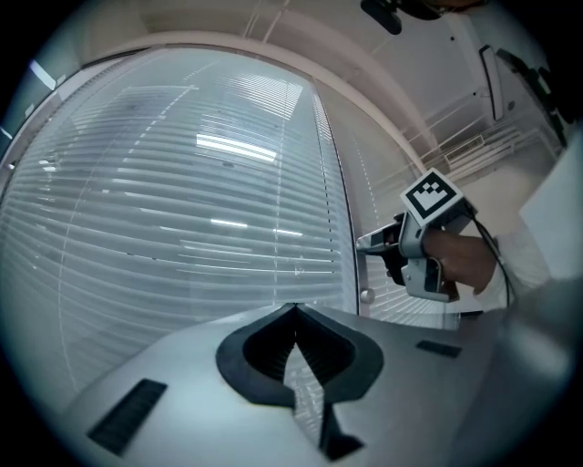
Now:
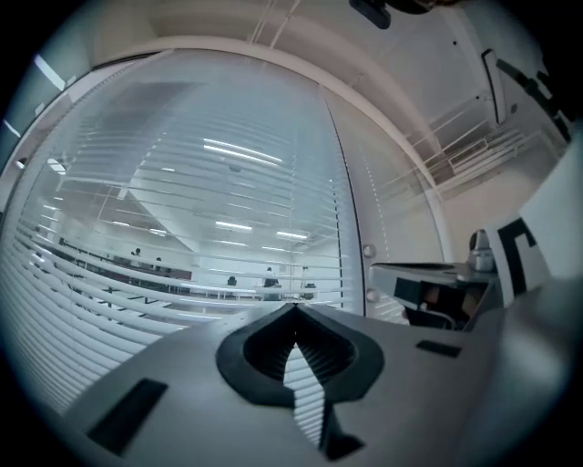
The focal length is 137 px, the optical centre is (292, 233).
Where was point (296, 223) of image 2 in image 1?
[288, 219]
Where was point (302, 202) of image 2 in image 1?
[295, 198]
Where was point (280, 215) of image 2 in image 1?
[271, 212]
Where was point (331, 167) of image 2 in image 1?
[324, 162]
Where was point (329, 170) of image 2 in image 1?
[323, 165]
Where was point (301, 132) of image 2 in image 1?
[294, 127]
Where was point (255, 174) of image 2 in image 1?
[246, 170]
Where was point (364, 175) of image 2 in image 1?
[359, 170]
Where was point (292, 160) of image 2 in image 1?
[285, 155]
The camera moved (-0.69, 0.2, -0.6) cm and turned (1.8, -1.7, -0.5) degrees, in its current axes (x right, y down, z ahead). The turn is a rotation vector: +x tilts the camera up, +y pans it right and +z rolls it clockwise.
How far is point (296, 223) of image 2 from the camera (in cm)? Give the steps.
Same point in image 1: (288, 219)
Lens distortion: small
Corrected for the turn = (288, 219) rotated by (-1.8, 1.7, 0.5) degrees = (292, 223)
Shift in x = 292 - 296 = -4 px, too small to triangulate
Depth: about 26.2 cm
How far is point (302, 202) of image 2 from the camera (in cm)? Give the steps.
Same point in image 1: (295, 198)
Lens distortion: small
Corrected for the turn = (295, 198) rotated by (-1.8, 1.7, 0.5) degrees = (299, 203)
Shift in x = 299 - 302 = -3 px, too small to triangulate
Depth: about 28.5 cm
